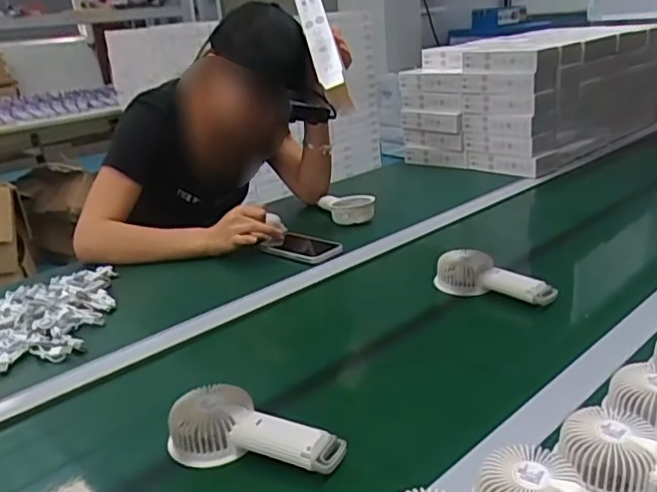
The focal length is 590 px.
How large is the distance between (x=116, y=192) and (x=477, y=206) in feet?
2.313

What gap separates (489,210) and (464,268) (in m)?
0.417

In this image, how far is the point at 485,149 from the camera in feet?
4.834

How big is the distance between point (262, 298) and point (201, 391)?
11.70 inches

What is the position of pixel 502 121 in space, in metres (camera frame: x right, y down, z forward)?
(0.414, -0.297, 1.388)

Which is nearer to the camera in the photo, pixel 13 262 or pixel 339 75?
pixel 339 75

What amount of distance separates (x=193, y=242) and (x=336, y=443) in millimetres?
593

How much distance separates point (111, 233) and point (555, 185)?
0.974 metres

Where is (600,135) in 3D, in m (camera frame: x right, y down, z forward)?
(0.779, -0.316, 1.661)

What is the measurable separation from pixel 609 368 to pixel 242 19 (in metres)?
0.775

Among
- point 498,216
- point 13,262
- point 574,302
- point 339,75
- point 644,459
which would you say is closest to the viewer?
point 644,459

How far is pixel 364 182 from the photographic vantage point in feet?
5.284

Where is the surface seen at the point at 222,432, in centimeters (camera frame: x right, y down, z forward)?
(-10.0, 17.7, 56.9)

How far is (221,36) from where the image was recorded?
1.042m

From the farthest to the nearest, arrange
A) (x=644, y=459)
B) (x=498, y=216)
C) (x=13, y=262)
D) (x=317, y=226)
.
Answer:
(x=13, y=262) > (x=498, y=216) > (x=317, y=226) > (x=644, y=459)

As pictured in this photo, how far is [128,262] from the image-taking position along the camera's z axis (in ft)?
3.482

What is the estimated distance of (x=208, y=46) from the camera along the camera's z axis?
3.529ft

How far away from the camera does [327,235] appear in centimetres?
110.4

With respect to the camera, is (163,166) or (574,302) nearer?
(163,166)

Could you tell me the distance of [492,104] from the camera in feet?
4.572

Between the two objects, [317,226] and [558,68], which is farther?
[558,68]

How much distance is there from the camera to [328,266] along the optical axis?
964 millimetres

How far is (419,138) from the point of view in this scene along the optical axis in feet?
5.212
